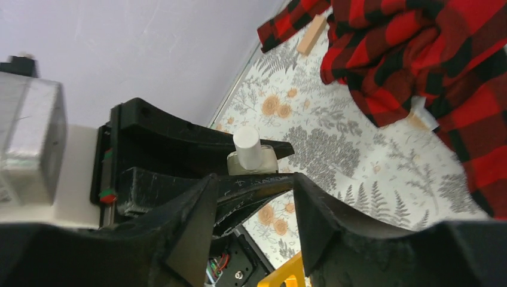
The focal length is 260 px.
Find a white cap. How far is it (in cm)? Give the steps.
Location: (245, 137)
Edges: (236, 149), (260, 146)
Size in the image = √((260 - 236)² + (149 - 146)²) = 24 px
Physical size ≈ 1.5 cm
Depth = focal length × physical size / size in the image = 260 × 1.5 / 24 = 16.2 cm
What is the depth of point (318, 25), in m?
0.492
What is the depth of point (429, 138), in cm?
34.4
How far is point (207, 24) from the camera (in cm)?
59.5
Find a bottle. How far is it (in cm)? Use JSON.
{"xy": [252, 161], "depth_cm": 17.3}
